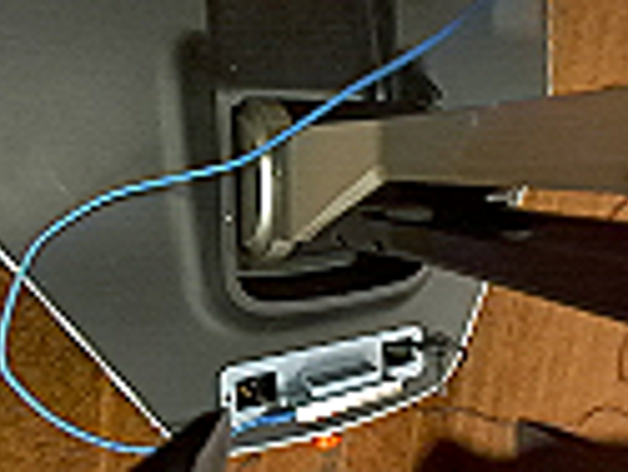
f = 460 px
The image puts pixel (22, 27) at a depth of 30.7 centimeters.
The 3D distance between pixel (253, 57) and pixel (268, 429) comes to 33.1 centimeters.
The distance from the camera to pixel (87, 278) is 32.8 centimeters.
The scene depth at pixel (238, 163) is 29.3 centimeters.
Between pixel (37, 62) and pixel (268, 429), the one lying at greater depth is pixel (268, 429).
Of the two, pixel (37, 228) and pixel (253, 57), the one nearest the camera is pixel (37, 228).
